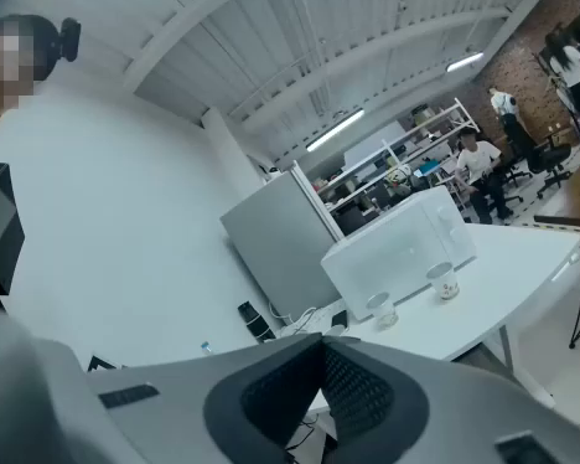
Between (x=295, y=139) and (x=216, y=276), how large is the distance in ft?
10.503

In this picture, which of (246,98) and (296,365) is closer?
(296,365)

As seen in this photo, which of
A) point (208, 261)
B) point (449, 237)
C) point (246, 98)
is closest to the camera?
point (449, 237)

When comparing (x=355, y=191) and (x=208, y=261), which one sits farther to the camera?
(x=355, y=191)

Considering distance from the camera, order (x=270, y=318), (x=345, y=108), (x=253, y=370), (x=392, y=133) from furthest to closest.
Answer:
(x=392, y=133) → (x=345, y=108) → (x=270, y=318) → (x=253, y=370)

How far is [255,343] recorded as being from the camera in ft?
2.860

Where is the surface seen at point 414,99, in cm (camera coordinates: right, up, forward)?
(236.4, 271.3, 279.1)

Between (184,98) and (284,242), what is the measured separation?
5.964 feet

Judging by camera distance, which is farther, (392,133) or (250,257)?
(392,133)

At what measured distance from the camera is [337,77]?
2.233 meters

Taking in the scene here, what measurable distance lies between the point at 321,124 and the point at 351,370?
391.8 centimetres

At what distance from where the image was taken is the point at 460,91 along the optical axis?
94.41 inches

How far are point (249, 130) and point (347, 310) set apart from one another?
246.9 cm

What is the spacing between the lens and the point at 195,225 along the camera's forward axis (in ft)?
3.429

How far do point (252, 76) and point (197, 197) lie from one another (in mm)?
1565

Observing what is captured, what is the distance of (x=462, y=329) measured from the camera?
0.251m

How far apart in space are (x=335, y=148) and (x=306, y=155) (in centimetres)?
60.4

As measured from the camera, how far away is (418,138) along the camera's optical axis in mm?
2908

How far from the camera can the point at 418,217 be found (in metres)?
0.460

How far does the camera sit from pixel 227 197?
152.5cm

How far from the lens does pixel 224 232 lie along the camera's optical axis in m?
1.240

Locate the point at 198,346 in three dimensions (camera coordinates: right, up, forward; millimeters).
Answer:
(-370, -437, 638)

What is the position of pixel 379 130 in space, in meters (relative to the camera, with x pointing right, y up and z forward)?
(1.849, 2.207, 3.447)
